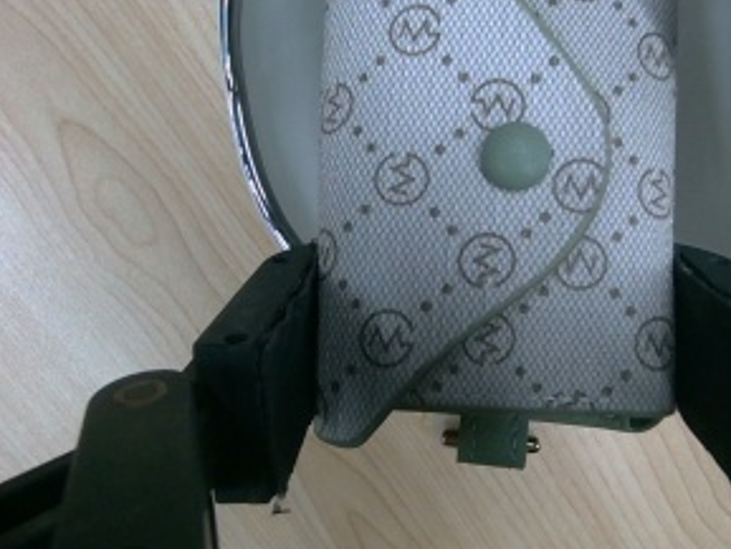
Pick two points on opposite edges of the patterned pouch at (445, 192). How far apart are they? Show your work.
Actual size ~ 5.5 cm
Endpoints: (322, 191), (671, 195)
Size in pixels = sqrt((671 - 322)**2 + (195 - 191)**2) = 349 px
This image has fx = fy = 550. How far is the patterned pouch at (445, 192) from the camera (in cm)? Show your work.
Depth = focal length * actual size / size in pixels = 550 * 5.5 / 349 = 8.7 cm
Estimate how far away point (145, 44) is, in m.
0.166
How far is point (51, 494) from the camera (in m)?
0.062
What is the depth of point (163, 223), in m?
0.176
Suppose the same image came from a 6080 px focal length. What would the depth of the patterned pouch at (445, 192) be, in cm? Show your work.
Depth = focal length * actual size / size in pixels = 6080 * 5.5 / 349 = 95.8 cm
